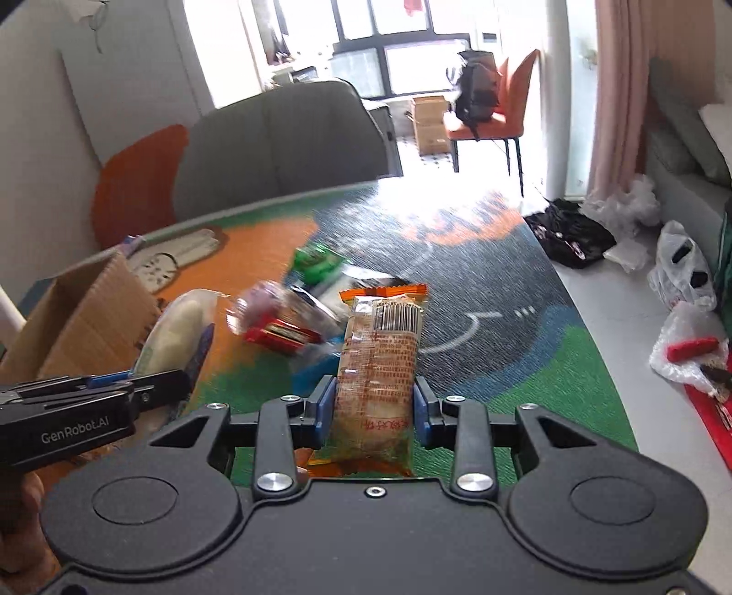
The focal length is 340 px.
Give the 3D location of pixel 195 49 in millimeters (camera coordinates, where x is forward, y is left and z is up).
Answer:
(638, 492, 689)

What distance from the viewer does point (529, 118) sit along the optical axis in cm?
159.7

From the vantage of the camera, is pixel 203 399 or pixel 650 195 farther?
pixel 650 195

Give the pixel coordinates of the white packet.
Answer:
(176, 333)

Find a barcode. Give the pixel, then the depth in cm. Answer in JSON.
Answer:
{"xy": [397, 316], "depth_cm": 14.7}

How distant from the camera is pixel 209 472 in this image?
5.5cm

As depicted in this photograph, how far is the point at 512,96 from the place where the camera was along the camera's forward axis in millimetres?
1390

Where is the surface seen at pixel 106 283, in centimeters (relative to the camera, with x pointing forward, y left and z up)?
(24.6, 25.2, 1.8)

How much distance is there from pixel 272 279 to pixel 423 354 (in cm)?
18.8

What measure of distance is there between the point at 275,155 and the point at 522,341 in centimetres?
61.6

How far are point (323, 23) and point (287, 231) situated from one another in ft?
9.52

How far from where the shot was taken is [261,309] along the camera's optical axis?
0.945 feet

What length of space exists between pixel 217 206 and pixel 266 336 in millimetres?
506

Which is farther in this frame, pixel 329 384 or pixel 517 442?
pixel 329 384

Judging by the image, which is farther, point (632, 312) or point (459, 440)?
point (632, 312)

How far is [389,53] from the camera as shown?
2.39m

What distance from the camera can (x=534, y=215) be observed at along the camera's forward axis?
61.10 inches

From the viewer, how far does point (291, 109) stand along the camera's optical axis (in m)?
0.60

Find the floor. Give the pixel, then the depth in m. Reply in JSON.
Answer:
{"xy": [617, 305], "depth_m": 1.126}

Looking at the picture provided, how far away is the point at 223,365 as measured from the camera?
0.28 m
